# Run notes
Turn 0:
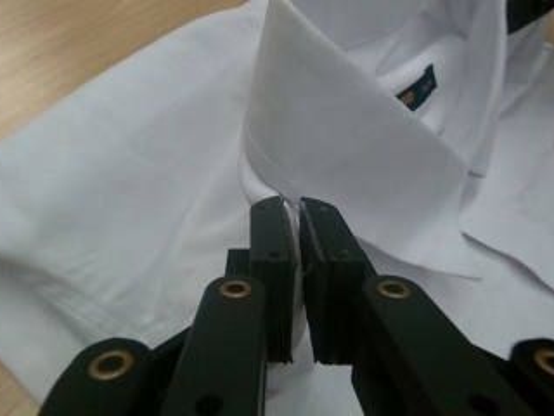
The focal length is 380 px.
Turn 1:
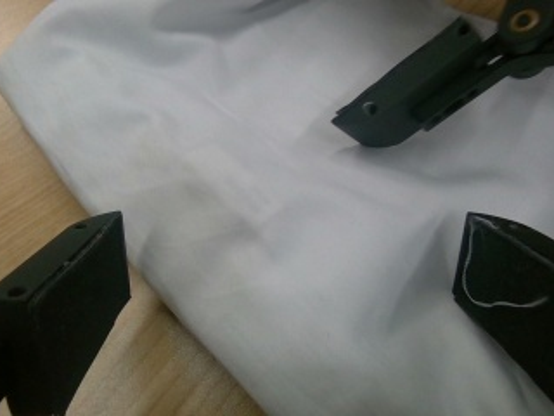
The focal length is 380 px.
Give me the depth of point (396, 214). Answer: 10.5 cm
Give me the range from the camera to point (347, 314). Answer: 9.0 cm
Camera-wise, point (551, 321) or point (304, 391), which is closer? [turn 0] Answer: Point (304, 391)
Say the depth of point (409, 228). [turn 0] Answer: 15.6 cm
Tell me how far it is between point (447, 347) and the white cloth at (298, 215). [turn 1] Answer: 4.8 cm
